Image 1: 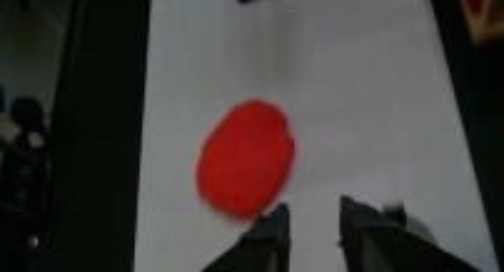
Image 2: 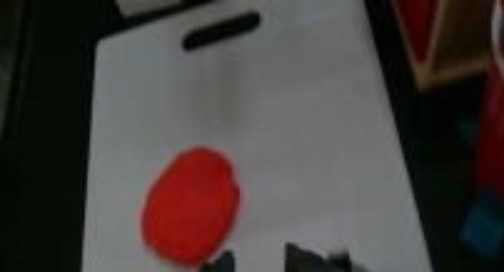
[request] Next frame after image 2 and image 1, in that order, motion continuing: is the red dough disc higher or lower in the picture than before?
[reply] higher
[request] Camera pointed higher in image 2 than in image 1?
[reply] yes
